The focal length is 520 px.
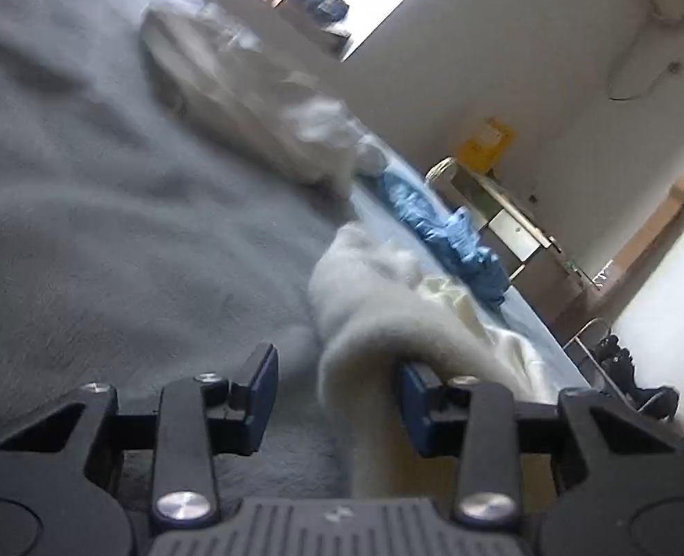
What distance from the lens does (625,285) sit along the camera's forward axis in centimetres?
202.7

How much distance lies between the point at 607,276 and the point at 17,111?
2255 millimetres

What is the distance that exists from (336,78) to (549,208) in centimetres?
126.0

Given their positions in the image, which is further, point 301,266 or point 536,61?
point 536,61

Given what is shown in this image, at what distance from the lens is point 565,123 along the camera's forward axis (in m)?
2.556

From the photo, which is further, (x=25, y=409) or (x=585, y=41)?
(x=585, y=41)

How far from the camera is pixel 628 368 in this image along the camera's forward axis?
171.0 cm

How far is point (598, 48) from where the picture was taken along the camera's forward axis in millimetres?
2339

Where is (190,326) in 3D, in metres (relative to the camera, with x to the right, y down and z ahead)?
(-0.060, 0.020, 0.198)

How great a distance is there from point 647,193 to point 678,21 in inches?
45.38

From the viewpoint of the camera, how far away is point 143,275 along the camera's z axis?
0.199 meters

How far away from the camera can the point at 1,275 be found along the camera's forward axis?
0.137 metres

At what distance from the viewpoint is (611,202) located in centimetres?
222.9

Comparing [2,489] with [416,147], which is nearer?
[2,489]

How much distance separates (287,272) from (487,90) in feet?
7.571

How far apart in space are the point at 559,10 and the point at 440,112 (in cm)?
84.6

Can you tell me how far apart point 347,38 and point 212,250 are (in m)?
2.133

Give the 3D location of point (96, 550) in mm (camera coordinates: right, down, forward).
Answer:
(-30, 35, 53)

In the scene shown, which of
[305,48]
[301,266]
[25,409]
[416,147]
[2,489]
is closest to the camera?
[2,489]

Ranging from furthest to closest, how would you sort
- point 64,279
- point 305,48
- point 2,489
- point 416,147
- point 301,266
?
point 416,147, point 305,48, point 301,266, point 64,279, point 2,489

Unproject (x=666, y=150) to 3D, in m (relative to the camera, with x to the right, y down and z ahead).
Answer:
(1.590, -0.594, 2.089)

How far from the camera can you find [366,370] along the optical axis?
0.161 m

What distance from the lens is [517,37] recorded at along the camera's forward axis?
7.179ft
